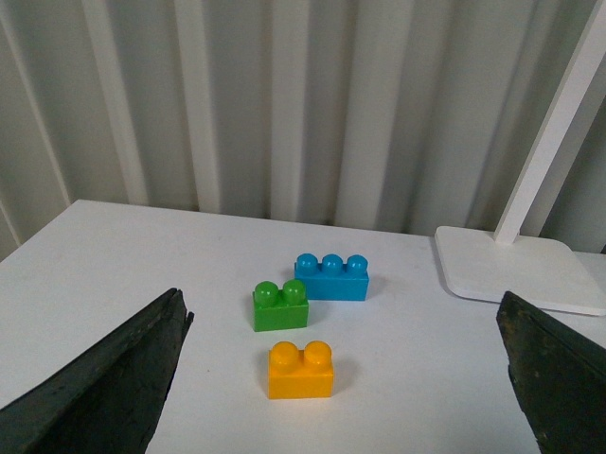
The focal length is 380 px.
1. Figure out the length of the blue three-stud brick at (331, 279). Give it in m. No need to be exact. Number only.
0.09
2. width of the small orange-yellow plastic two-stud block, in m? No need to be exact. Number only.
0.06
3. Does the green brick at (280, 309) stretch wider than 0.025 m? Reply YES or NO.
YES
